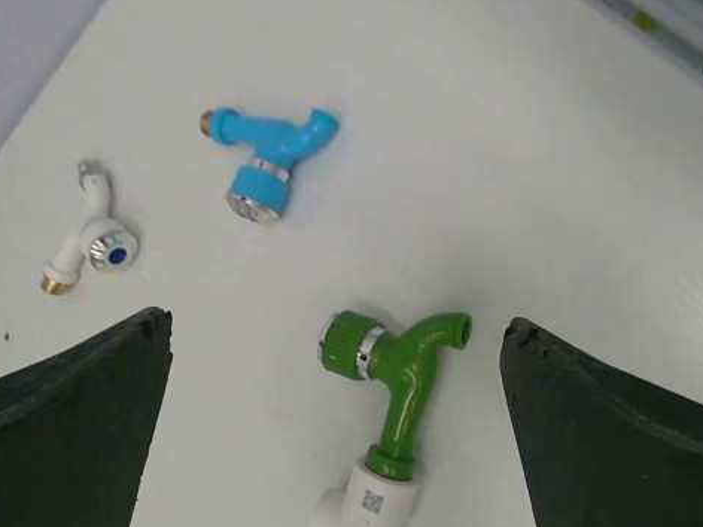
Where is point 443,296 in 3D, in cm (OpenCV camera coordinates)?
(5.3, 1.9, 33.8)

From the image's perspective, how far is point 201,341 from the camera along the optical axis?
42.0cm

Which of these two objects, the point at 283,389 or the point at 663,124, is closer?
the point at 663,124

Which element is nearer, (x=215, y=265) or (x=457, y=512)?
(x=457, y=512)

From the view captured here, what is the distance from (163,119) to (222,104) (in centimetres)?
6.3

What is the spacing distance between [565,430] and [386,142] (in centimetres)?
28.6

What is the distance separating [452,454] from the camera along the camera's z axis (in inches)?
12.70

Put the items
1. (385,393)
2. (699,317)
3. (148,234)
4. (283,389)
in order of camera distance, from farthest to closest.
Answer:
(148,234) → (283,389) → (385,393) → (699,317)

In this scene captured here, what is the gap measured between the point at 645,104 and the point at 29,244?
0.515 metres

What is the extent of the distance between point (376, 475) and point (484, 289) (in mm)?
117

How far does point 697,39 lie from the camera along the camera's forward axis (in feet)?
0.977

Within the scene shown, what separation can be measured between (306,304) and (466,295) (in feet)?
0.353

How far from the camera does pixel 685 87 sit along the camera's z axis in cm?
29.4

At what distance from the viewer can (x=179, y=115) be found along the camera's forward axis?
1.525 feet

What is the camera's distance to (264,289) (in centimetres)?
39.9

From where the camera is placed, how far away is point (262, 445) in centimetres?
38.2

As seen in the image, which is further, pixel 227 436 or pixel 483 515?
pixel 227 436

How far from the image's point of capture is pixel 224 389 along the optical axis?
40.4 centimetres

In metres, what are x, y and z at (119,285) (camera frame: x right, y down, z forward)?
(-0.188, 0.017, 0.469)

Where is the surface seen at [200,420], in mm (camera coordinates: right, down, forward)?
(-107, 111, 410)

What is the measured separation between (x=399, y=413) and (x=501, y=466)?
0.060 metres

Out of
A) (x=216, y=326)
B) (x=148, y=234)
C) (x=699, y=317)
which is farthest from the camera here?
(x=148, y=234)

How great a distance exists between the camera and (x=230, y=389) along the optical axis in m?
0.401
